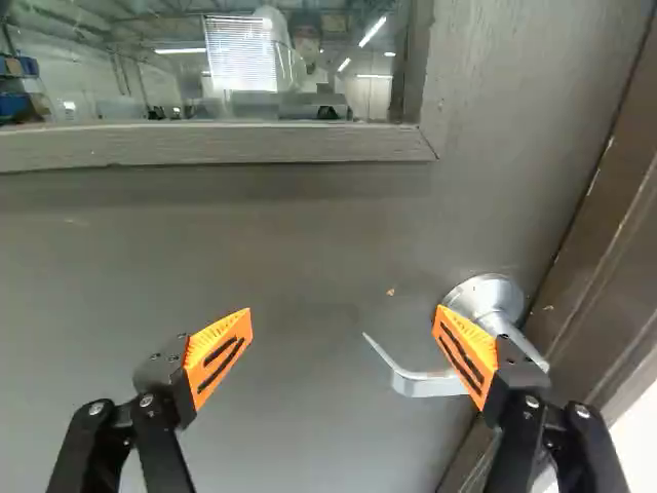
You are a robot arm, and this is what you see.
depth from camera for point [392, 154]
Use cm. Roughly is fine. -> around 15 cm
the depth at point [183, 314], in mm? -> around 199 mm
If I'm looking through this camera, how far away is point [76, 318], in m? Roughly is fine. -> around 0.19 m
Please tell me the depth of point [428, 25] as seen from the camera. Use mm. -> around 130 mm
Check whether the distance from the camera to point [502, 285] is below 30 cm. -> yes
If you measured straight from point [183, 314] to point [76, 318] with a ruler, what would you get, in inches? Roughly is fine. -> around 3 in
